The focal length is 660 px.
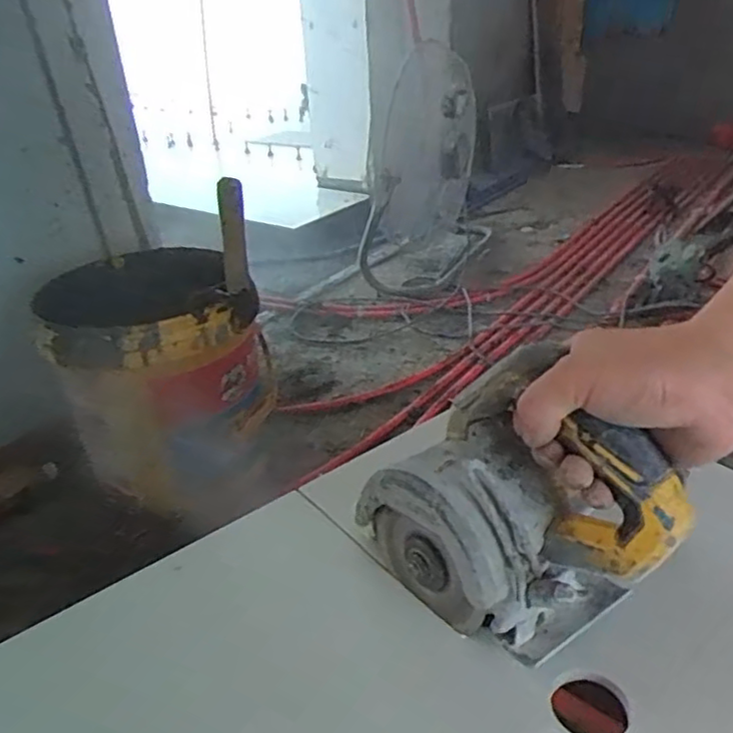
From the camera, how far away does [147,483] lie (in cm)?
96.3

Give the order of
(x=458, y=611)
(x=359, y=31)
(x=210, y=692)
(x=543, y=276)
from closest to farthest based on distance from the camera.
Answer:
1. (x=458, y=611)
2. (x=210, y=692)
3. (x=543, y=276)
4. (x=359, y=31)

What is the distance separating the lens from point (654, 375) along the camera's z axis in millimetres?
298

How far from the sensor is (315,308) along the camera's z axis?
1.646 metres

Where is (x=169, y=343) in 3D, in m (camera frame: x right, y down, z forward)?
(-0.242, -0.028, 0.818)

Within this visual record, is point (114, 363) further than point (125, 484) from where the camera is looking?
No

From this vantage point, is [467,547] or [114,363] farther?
[114,363]

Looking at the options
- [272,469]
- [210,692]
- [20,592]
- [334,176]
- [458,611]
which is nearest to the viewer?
[458,611]

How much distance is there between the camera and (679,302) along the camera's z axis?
4.739ft

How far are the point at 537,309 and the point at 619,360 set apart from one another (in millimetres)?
1281

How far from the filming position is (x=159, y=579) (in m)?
0.450

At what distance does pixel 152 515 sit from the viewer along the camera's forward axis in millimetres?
986

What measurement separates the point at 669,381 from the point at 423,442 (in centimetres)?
29.2

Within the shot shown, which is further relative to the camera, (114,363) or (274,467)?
(274,467)

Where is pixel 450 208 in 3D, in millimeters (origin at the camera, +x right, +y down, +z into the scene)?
(251, -473, 1980)

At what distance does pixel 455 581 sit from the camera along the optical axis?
15.22 inches

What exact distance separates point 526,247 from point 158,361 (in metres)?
1.419

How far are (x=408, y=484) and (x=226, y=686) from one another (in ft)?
0.755

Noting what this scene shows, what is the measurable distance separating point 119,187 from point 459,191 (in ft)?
3.692

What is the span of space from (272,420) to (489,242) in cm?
107.2

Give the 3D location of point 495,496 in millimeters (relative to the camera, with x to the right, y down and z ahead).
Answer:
(71, 72, 362)

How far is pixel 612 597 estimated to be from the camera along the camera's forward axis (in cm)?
40.9

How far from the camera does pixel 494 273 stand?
184.3 cm
